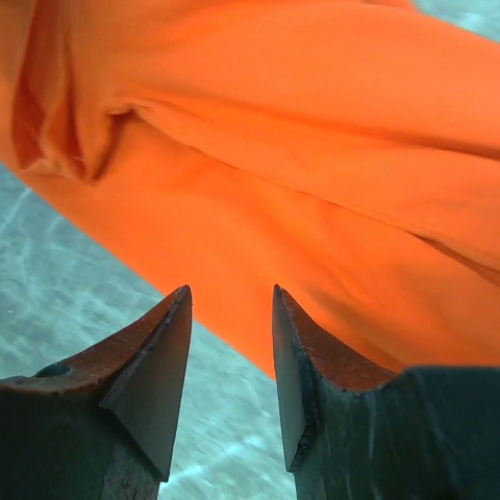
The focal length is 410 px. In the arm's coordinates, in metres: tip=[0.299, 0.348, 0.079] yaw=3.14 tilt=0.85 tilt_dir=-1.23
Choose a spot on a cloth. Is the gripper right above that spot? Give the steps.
Cloth: at (341, 156)
Where the gripper would land: (280, 273)
Gap right in the image: about 0.032 m
Gap up in the image: about 0.054 m
Image right, in the arm's axes = (cos(yaw), sin(yaw)) = (cos(3.14), sin(3.14)) = (-1.000, 0.002)
Image up, in the arm's axes = (-sin(yaw), cos(yaw)) = (-0.002, -1.000)
Move = gap right * image right + gap up * image up = 0.032 * (-1.000, 0.002) + 0.054 * (-0.002, -1.000) = (-0.032, -0.054) m
Target = tip + move = (0.299, 0.348) + (-0.032, -0.054) = (0.267, 0.294) m
Length of the move = sqrt((-0.032)^2 + (-0.054)^2) = 0.063 m
Lined up (within 0.02 m)? 0.063 >= 0.02, so no
